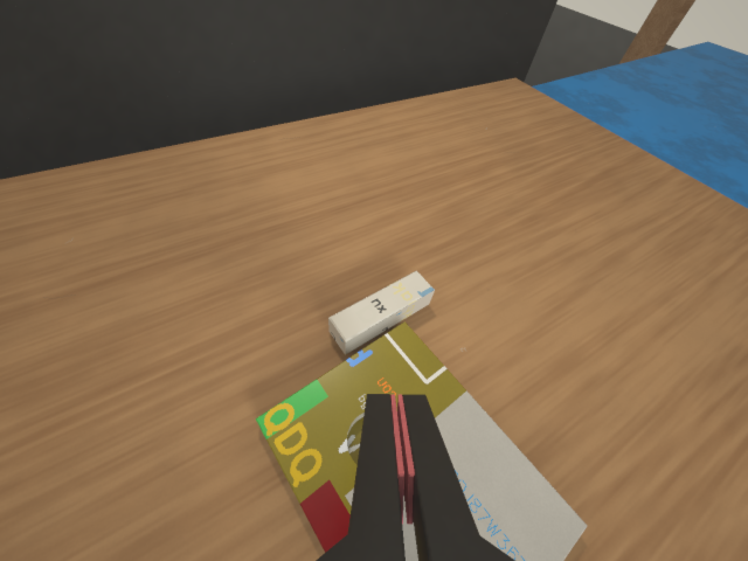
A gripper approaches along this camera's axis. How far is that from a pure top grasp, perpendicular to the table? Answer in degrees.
approximately 38°

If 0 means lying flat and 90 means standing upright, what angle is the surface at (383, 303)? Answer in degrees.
approximately 0°

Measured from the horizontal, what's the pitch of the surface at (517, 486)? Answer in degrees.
approximately 0°

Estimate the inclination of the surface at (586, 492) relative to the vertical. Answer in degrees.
approximately 90°

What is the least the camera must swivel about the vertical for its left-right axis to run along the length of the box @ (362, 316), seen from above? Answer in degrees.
approximately 36°

